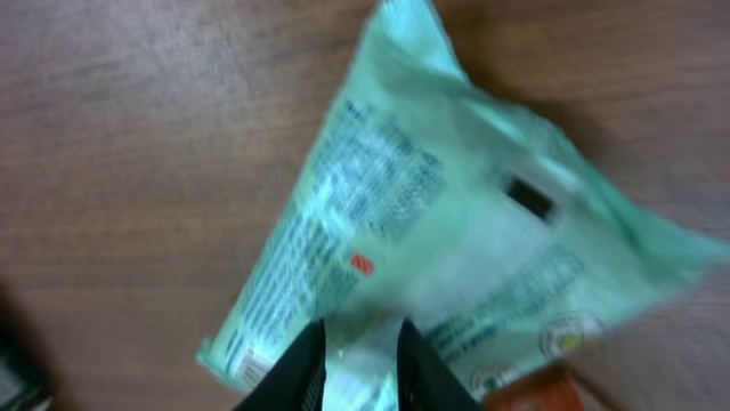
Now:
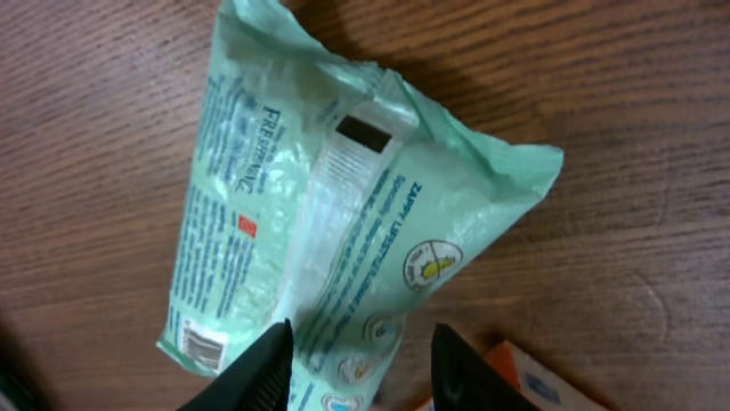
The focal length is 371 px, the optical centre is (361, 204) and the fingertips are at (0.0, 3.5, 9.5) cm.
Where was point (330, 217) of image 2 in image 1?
[473, 276]
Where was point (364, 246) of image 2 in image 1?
[503, 306]
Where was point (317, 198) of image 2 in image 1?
[462, 256]
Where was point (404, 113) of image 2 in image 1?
[565, 176]
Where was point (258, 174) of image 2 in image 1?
[397, 221]
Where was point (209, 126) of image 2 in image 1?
[340, 157]
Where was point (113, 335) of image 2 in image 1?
[141, 328]
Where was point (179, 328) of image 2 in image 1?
[238, 354]
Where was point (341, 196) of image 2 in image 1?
[495, 260]
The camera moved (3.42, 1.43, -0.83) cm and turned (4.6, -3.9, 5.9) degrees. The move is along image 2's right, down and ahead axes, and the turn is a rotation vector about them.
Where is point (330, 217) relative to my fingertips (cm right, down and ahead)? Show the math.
Match in image 1: (473, 276)
Lens distortion: small
Corrected for the turn = (473, 276) rotated by (-4.6, 3.9, -5.9) degrees = (512, 296)
Shift in x = 512 - 330 = 182 px
Pixels from centre = 512 - 361 = 151 px
Depth = (focal length * move right - pixels from centre * move ahead) / shift = (371 * 3.42 - 151 * (-0.83)) / 182 = (1268.82 - (-125.33)) / 182 = 1394.15 / 182 = 7.7 cm
Right of the camera = (x - centre x) * depth / focal length = (330 - 361) * 7.7 / 371 = -0.6 cm
Down from the camera = (y - centre y) * depth / focal length = (217 - 204) * 7.7 / 371 = 0.3 cm
Offset = (right, down, depth) - fingertips = (-0.6, 0.3, 7.7) - (0.0, 3.5, 9.5) = (-0.6, -3.2, -1.8) cm
Between the fingers? no
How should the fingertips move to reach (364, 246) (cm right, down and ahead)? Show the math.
Match in image 1: (503, 306)
Lens distortion: small
Corrected for the turn = (503, 306) rotated by (-4.6, 3.9, -5.9) degrees = (549, 325)
Shift in x = 549 - 364 = 185 px
Pixels from centre = 549 - 361 = 188 px
Depth = (focal length * move right - pixels from centre * move ahead) / shift = (371 * 3.42 - 188 * (-0.83)) / 185 = (1268.82 - (-156.04)) / 185 = 1424.86 / 185 = 7.7 cm
Right of the camera = (x - centre x) * depth / focal length = (364 - 361) * 7.7 / 371 = 0.1 cm
Down from the camera = (y - centre y) * depth / focal length = (246 - 204) * 7.7 / 371 = 0.9 cm
Offset = (right, down, depth) - fingertips = (0.1, 0.9, 7.7) - (0.0, 3.5, 9.5) = (0.1, -2.6, -1.8) cm
Between the fingers? no
